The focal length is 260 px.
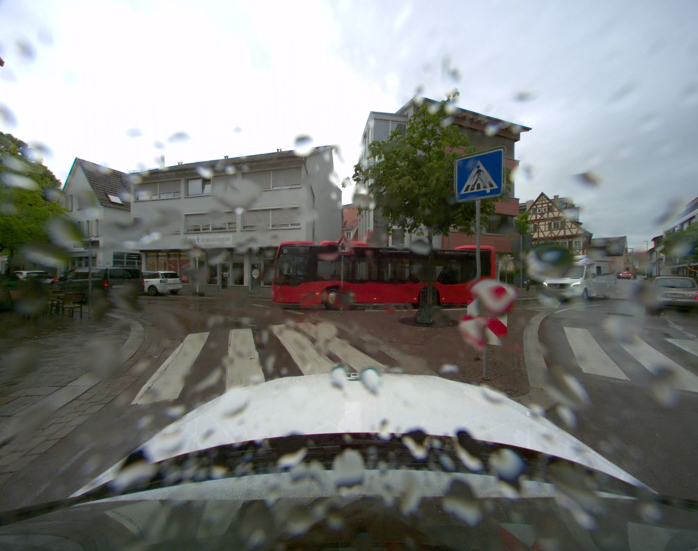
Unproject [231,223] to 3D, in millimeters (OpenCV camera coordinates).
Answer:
(-8856, -3624, 18865)

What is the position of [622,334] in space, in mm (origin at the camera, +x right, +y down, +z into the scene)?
(6677, 1481, 6499)

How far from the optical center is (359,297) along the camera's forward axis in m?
11.8

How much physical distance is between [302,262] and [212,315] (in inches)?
160

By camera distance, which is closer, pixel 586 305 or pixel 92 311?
pixel 92 311

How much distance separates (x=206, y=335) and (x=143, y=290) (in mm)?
10607

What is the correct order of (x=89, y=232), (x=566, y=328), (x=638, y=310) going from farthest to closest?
(x=89, y=232)
(x=638, y=310)
(x=566, y=328)

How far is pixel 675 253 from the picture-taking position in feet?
90.3

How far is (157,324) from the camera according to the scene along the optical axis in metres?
8.37

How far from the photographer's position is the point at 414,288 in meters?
12.1

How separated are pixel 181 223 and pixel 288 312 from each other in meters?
14.8

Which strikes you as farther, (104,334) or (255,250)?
(255,250)

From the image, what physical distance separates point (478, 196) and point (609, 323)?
285 inches

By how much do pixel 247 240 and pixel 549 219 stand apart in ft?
135

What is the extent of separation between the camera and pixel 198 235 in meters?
19.5

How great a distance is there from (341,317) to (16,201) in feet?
47.2

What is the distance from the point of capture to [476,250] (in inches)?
493

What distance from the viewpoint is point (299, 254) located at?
1144 centimetres

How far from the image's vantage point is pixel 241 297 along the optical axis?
54.5ft

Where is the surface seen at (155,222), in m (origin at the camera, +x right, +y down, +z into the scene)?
(-15.73, -4.01, 20.69)

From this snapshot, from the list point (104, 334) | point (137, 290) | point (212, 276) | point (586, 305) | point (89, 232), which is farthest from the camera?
point (89, 232)

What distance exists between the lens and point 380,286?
11.8 metres

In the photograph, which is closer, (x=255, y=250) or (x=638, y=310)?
(x=638, y=310)
